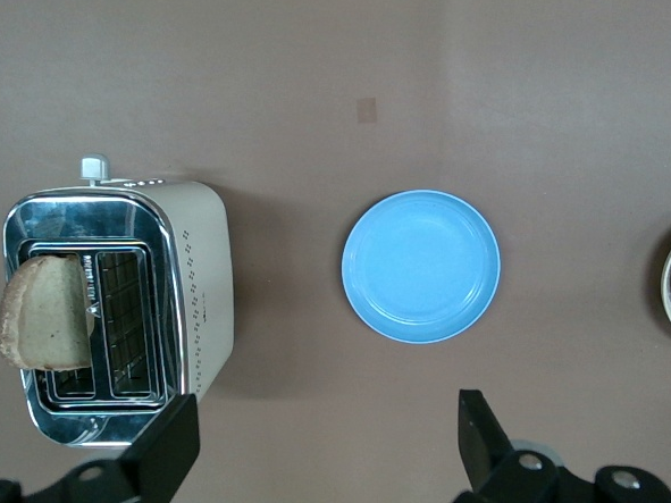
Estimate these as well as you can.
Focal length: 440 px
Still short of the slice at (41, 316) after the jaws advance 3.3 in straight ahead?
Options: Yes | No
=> Yes
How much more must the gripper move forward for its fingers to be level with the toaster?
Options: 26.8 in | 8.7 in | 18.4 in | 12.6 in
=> 8.7 in
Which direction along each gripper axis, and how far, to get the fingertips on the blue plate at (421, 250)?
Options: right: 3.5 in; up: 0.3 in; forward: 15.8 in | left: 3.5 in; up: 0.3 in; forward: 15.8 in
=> right: 3.5 in; up: 0.3 in; forward: 15.8 in
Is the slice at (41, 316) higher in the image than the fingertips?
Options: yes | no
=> yes
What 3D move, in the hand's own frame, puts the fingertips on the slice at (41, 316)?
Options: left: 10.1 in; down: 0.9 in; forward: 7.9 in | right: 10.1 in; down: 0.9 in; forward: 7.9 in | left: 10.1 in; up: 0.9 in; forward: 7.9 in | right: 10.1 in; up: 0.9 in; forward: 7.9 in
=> left: 10.1 in; down: 0.9 in; forward: 7.9 in
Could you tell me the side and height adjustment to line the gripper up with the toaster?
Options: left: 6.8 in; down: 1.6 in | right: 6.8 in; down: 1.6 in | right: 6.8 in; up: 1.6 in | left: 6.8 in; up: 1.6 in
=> left: 6.8 in; up: 1.6 in
